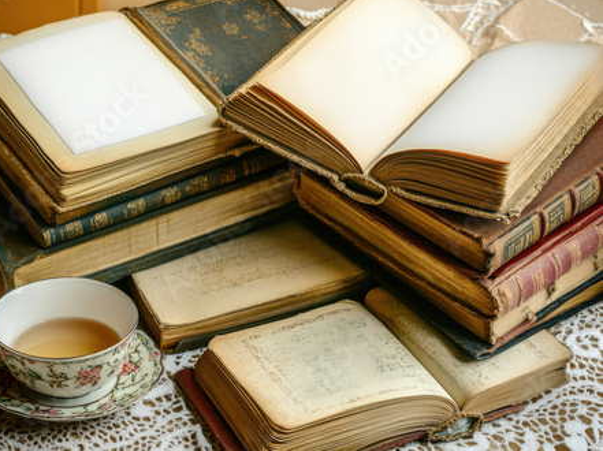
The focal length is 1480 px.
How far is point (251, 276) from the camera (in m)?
1.133
